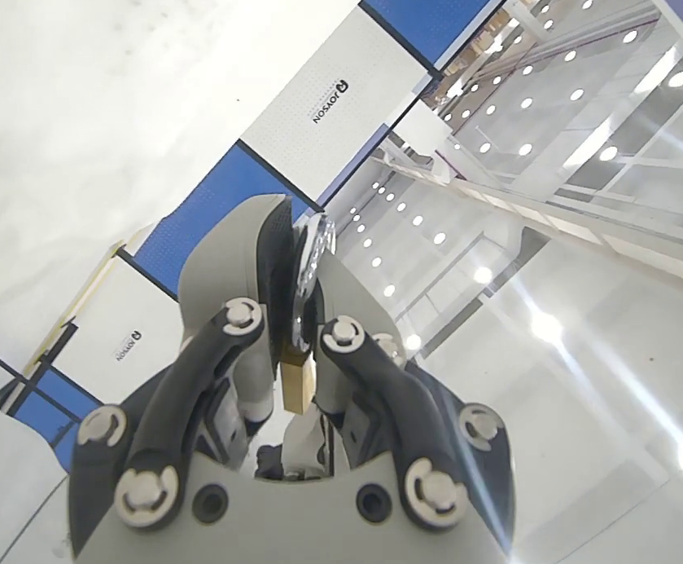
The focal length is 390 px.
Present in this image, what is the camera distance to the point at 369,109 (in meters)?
3.004

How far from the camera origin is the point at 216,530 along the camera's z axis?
2.26 inches

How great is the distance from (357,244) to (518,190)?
321.3 centimetres

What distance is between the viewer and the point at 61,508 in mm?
400

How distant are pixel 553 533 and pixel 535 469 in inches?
39.52

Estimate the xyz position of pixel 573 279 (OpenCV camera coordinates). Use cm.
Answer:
(394.4, -5.6, 697.2)

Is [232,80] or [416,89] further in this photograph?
[416,89]

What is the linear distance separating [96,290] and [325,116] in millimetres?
2859

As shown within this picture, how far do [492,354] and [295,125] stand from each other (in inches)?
225.45

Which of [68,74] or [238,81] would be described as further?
[238,81]

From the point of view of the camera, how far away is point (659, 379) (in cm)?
640.2

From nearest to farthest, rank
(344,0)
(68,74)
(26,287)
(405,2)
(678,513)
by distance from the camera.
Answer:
1. (68,74)
2. (26,287)
3. (344,0)
4. (405,2)
5. (678,513)

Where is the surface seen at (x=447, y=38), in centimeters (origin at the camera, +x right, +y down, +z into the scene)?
(81.8, -184.0, 282.6)

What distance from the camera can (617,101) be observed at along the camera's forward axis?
591.5 cm

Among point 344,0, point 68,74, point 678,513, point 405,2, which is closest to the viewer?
point 68,74

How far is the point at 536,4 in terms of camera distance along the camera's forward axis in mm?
6556

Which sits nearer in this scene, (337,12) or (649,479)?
(337,12)

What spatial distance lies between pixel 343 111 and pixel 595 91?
554.4 cm

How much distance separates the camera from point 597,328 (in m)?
6.771

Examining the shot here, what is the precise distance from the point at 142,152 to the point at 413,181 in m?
8.182

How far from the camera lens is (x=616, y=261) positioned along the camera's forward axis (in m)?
6.771

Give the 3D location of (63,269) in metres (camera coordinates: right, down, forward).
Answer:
(-0.317, -0.012, 0.413)

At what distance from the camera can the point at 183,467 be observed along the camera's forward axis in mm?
63
